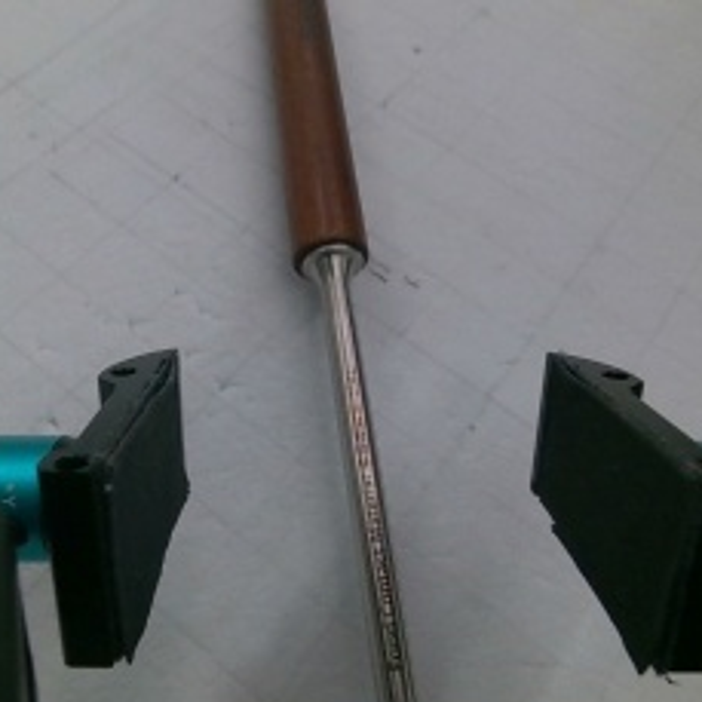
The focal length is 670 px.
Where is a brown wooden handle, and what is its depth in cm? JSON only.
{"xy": [326, 222], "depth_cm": 14.7}
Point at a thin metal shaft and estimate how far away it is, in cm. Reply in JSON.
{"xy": [335, 262], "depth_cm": 14.7}
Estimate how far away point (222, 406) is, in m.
0.146
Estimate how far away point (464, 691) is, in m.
0.124
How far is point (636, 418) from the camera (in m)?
0.079
